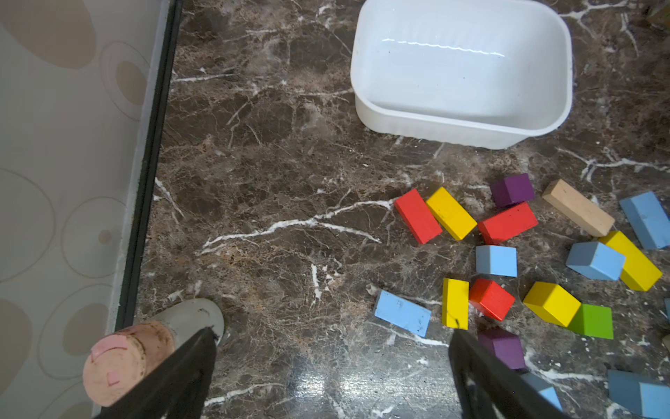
**Question:** Poking the brick @ (452, 215) so it moves toward the image's vertical centre line: right or left side?
**Answer:** right

**Question:** Starting from the centre of the picture, which direction leads away from the white tub @ (461, 68), right or left?
**Answer:** left

